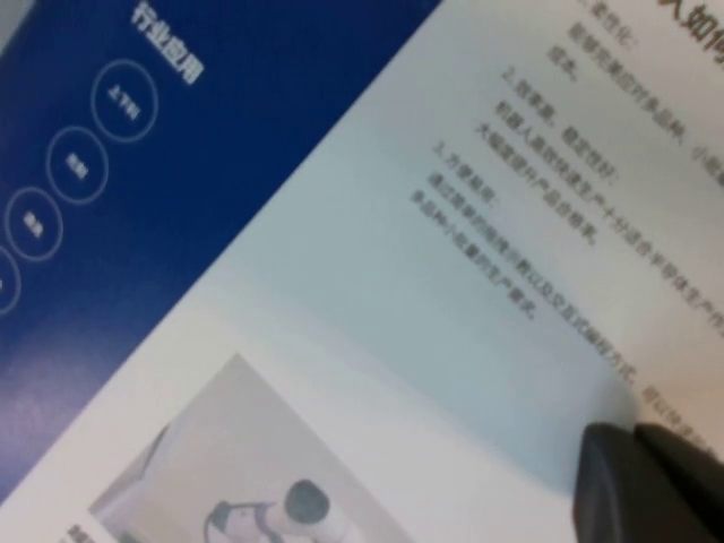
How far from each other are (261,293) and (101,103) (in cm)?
5.1

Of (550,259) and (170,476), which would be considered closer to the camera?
(550,259)

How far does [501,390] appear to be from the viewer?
12.8cm

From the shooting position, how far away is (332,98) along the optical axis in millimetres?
128

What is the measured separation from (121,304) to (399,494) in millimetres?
71

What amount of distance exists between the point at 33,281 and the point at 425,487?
9.6 centimetres

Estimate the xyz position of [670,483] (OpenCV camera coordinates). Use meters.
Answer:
(0.042, 0.027, 0.093)

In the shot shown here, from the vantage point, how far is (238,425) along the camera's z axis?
0.145 metres

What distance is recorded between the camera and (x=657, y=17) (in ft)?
0.366

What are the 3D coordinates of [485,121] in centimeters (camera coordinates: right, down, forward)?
(2.2, -2.9, 12.2)

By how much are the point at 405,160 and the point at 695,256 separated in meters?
0.052

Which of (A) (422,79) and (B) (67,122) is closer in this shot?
(A) (422,79)

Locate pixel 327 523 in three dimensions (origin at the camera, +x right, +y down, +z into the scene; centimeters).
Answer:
(-0.7, 4.9, 14.3)

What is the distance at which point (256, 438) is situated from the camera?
14.5 cm

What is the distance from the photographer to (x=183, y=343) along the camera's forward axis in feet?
0.479

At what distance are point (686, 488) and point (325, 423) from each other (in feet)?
0.225

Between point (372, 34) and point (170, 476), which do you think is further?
point (170, 476)

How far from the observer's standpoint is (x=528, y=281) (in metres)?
0.123

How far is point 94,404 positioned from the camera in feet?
0.507

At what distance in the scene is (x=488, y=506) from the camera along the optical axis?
132mm

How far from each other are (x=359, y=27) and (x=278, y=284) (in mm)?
51
